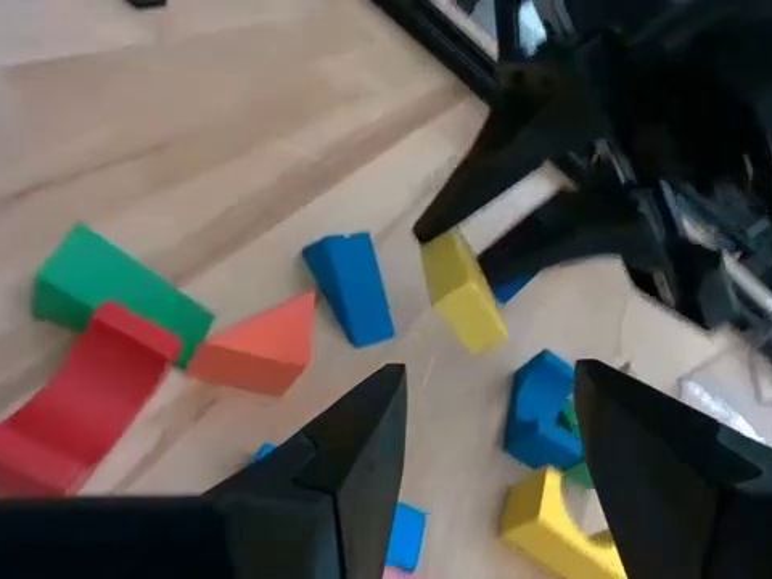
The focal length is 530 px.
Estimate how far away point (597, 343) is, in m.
0.404
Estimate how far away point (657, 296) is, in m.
0.239
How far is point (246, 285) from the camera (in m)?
0.255
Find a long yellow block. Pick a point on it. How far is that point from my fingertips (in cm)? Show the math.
Where the fingertips would meet: pixel (486, 379), depth: about 10.9 cm
Long yellow block: pixel (457, 283), depth: about 16.5 cm
Forward = object depth - fingertip depth = 16.5 - 10.9 = 5.6 cm
Right of the fingertips: about -0.4 cm
Down from the fingertips: about -2.1 cm
Straight-line distance = sqrt(forward^2 + right^2 + down^2) = sqrt(5.6^2 + (-0.4)^2 + (-2.1)^2) = 6.0 cm
